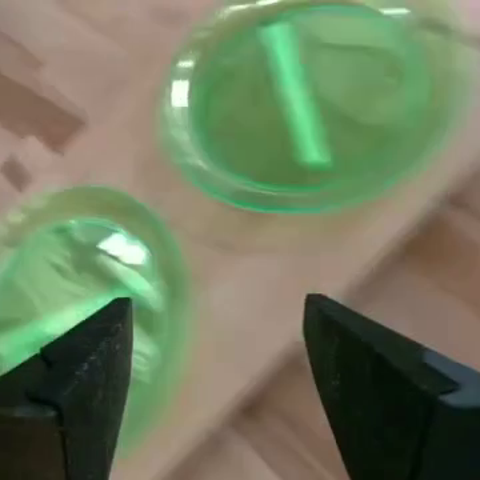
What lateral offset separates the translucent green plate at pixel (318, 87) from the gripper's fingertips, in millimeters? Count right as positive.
+64
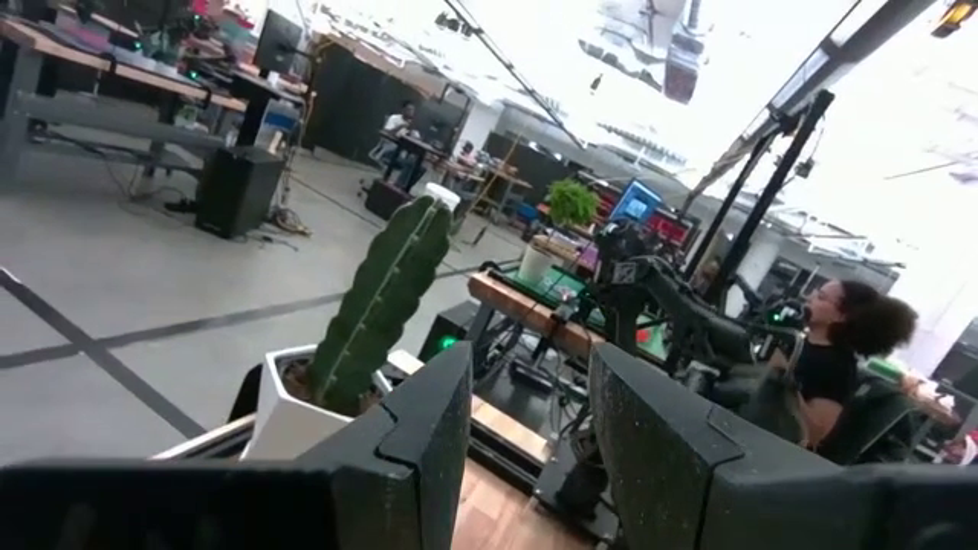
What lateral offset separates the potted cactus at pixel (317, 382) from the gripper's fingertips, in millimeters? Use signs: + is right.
-184
